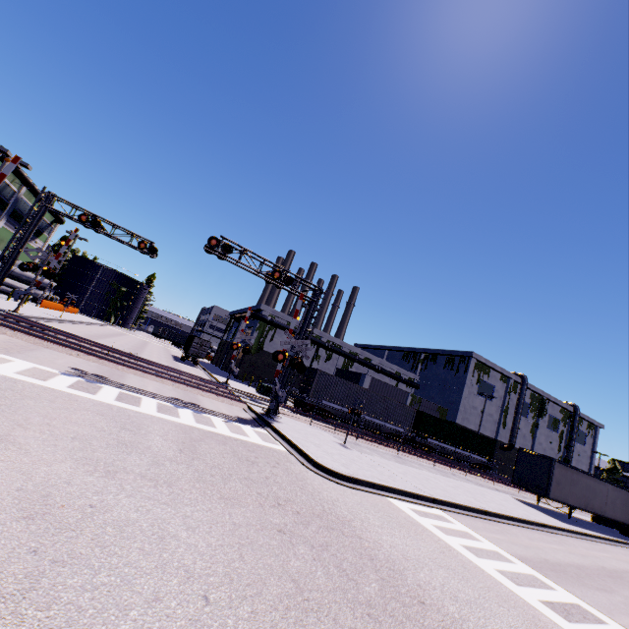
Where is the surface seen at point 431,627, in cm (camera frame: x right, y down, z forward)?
(176, 468, 471)

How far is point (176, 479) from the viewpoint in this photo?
254 inches

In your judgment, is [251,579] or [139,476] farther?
[139,476]

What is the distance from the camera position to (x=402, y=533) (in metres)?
8.22

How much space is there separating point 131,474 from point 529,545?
1422cm

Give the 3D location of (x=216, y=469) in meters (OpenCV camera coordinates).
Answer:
(-2.43, 3.85, 7.82)

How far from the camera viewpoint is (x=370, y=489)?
36.4 feet

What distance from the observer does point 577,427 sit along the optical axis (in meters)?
57.3

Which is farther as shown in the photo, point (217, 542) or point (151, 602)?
point (217, 542)

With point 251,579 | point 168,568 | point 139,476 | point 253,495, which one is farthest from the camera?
point 253,495

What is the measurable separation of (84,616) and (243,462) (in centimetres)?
639

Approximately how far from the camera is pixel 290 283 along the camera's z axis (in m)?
20.0

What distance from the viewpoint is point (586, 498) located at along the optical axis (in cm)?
2409

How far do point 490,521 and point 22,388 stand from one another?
58.4 feet

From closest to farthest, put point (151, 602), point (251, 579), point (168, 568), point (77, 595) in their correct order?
1. point (77, 595)
2. point (151, 602)
3. point (168, 568)
4. point (251, 579)

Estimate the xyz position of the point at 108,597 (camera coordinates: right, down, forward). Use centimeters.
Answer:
(-210, 289, 321)

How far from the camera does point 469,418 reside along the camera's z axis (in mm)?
47594

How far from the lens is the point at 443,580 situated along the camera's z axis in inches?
252

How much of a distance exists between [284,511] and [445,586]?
3461 mm

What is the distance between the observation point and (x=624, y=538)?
24.7 m

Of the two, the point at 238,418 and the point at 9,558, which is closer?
the point at 9,558

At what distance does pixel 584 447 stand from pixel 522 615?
76.7m

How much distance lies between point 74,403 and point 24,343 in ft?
28.9
